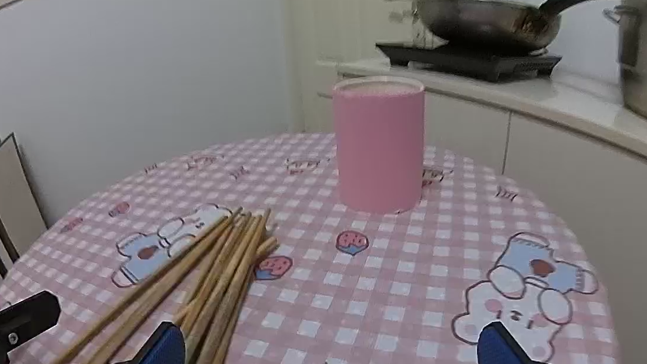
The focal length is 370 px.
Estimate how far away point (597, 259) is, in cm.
39.7
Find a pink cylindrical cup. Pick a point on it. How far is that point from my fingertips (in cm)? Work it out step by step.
Where the fingertips would meet: pixel (333, 324), depth ≈ 12.9 cm
Pink cylindrical cup: pixel (379, 112), depth ≈ 27.2 cm
Forward = object depth − fingertip depth = 27.2 − 12.9 = 14.3 cm
Right of the fingertips ≈ 3.6 cm
Down from the fingertips ≈ -12.3 cm
Distance = √(forward² + right² + down²) = √(14.3² + 3.6² + (-12.3)²) = 19.2 cm
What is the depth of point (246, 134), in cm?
177.3
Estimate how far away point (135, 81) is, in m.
1.339
